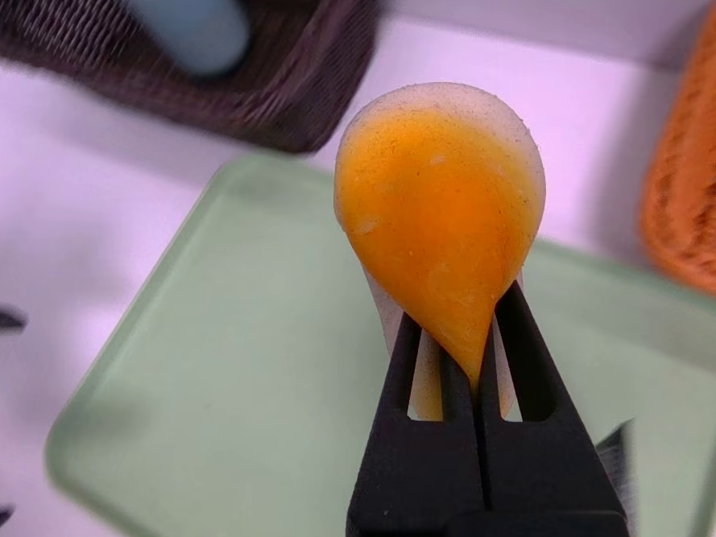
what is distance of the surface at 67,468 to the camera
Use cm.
36 cm or so.
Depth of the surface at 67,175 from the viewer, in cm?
The surface at 67,175 sits about 48 cm away.
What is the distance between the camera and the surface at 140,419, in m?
Looks like 0.36 m.
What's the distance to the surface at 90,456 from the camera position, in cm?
Its depth is about 36 cm.
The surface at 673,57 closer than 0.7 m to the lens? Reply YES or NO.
YES
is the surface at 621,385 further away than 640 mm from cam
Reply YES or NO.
NO
